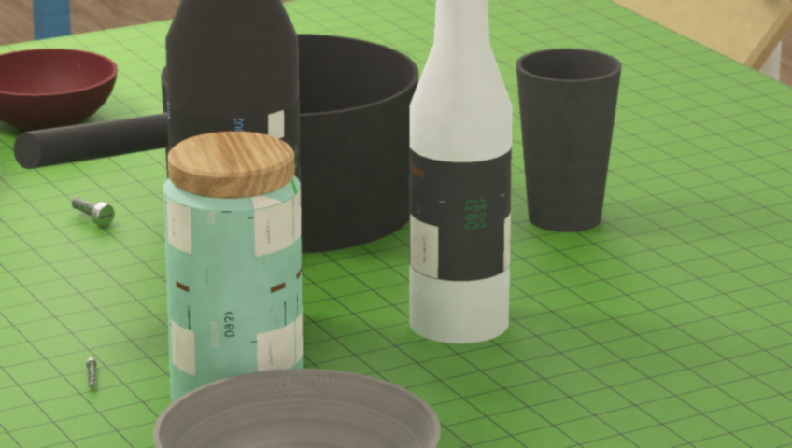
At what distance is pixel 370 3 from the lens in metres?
2.21

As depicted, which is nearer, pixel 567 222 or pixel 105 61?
pixel 567 222

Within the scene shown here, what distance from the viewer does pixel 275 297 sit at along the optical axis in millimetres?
1447

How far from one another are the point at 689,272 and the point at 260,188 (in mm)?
368

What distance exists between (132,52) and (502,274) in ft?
1.99

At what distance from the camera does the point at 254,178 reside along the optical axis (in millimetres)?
1418

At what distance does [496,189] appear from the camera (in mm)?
1549

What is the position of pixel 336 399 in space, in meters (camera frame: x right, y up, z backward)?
(-0.032, -0.096, -1.449)

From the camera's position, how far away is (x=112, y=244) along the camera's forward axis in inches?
67.80

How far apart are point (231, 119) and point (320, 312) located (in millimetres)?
172

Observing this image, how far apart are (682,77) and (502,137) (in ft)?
1.72

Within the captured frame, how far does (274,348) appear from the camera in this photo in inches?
57.35

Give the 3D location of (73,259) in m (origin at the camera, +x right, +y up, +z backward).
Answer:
(-0.206, -0.022, -1.699)

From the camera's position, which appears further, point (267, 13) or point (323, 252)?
point (323, 252)

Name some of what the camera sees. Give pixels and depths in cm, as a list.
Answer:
- cup (567, 134): 170.8 cm
- bowl (53, 87): 197.6 cm

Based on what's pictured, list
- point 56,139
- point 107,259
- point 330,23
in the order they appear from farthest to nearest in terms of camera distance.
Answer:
point 330,23
point 107,259
point 56,139

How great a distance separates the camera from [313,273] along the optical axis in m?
1.68

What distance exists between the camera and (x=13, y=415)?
1.49 m
